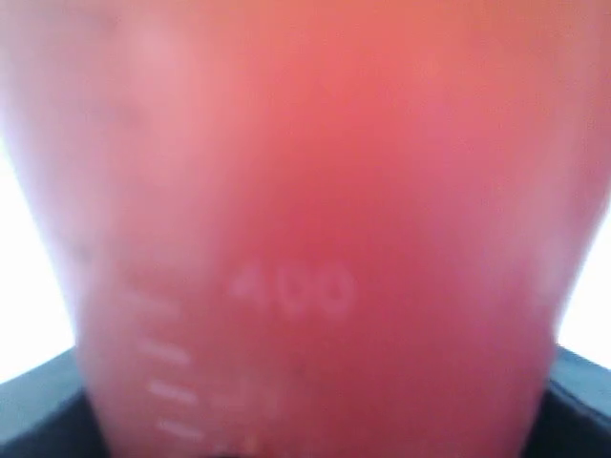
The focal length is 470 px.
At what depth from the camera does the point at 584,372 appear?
7.4cm

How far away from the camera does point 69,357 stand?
3.14 inches

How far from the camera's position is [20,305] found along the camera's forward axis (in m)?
0.40

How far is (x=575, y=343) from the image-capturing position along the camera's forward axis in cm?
31.4

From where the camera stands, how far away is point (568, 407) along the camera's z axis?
2.68 inches

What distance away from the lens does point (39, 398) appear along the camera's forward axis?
0.07 meters

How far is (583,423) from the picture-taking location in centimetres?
6.6
